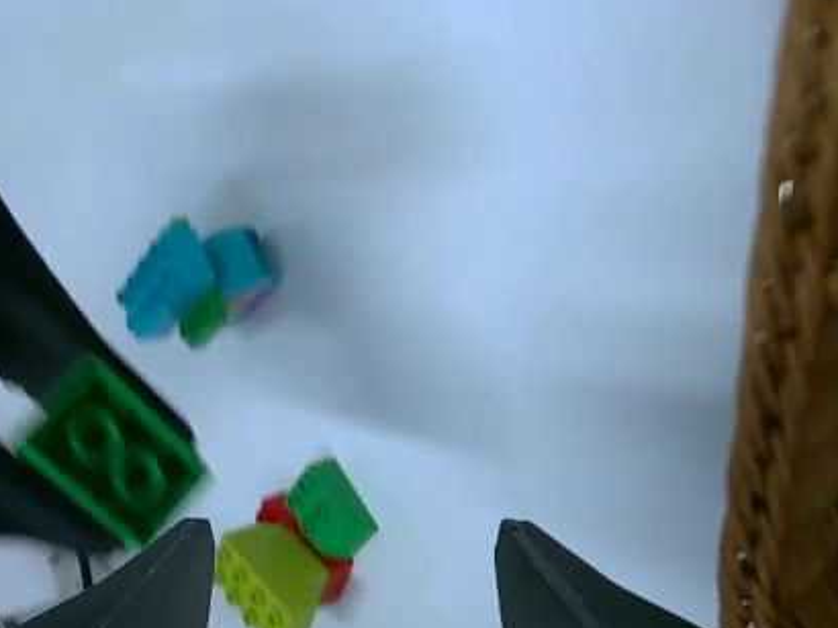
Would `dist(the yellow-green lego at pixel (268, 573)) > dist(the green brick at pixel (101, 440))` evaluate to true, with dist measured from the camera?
yes
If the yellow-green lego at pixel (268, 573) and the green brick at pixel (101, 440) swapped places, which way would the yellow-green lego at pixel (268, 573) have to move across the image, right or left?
left
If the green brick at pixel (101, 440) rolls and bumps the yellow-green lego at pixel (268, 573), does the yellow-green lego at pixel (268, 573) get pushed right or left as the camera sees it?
right
